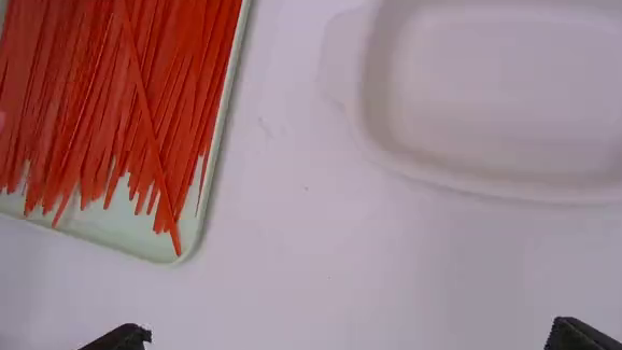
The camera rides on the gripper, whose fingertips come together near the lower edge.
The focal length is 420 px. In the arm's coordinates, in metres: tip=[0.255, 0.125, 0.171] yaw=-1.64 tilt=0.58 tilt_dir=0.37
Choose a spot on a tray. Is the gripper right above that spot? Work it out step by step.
Tray: at (163, 239)
Going straight down, the gripper lands at: (430, 258)
Offset right in the image ≈ -0.217 m
Offset up in the image ≈ 0.012 m
Image right, in the arm's axes = (cos(yaw), sin(yaw)) = (cos(-1.64), sin(-1.64)) = (-0.069, -0.998)
Image up, in the arm's axes = (-sin(yaw), cos(yaw)) = (0.998, -0.069)
Move = offset right × image right + offset up × image up = -0.217 × (-0.069, -0.998) + 0.012 × (0.998, -0.069) = (0.027, 0.216) m
Goal = tip + move = (0.255, 0.125) + (0.027, 0.216) = (0.282, 0.341) m
Distance to move = √(0.027² + 0.216²) = 0.218 m
Lined up (within 0.02 m)? 0.218 ≥ 0.02, so no
